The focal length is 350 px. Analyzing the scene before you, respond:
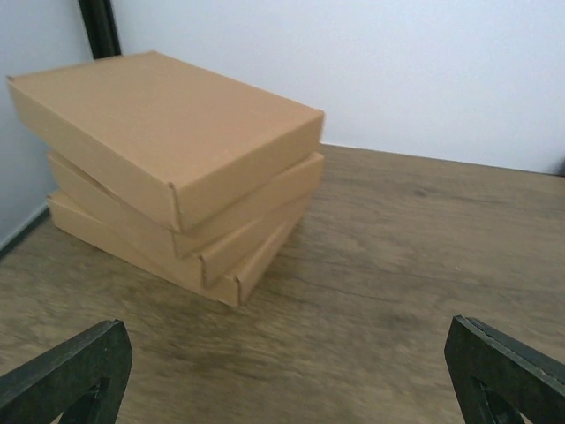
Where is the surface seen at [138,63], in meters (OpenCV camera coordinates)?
(-0.131, -0.135, 0.304)

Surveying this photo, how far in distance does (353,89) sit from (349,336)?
34.0 centimetres

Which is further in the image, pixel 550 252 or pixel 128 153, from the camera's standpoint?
pixel 550 252

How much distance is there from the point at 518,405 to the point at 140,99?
0.262 m

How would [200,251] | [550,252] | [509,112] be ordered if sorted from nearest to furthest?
1. [200,251]
2. [550,252]
3. [509,112]

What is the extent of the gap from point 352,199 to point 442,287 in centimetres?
13.9

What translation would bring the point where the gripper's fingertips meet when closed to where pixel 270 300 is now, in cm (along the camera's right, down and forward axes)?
(-1.3, 3.4, 18.4)

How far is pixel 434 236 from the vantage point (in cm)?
35.6

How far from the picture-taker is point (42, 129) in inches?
9.58

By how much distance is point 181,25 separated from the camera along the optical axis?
1.469ft

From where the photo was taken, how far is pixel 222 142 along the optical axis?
20.6 centimetres

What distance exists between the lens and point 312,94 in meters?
0.481

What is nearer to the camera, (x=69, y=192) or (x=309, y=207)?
(x=69, y=192)

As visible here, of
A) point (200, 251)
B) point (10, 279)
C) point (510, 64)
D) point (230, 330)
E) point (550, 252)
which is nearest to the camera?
point (200, 251)

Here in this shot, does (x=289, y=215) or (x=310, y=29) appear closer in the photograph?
(x=289, y=215)

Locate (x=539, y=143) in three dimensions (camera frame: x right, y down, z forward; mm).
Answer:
(359, -101, 484)

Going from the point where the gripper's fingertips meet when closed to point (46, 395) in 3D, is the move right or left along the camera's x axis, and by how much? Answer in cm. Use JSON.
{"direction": "left", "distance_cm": 4.6}

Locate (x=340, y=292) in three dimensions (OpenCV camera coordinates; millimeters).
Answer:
(45, 65, 290)

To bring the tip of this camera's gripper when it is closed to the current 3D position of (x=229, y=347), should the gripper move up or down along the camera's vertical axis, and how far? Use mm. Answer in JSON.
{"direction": "down", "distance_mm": 59}

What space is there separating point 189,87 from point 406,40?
0.972 feet

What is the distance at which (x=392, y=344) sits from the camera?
0.255m

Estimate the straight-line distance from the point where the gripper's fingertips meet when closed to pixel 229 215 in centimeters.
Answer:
14.0

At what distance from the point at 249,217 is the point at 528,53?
1.353 feet

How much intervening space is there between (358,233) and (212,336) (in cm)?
17.7

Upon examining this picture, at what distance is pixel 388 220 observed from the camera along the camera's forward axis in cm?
37.0

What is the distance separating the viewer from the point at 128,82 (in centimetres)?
26.8

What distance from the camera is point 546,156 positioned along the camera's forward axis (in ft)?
1.619
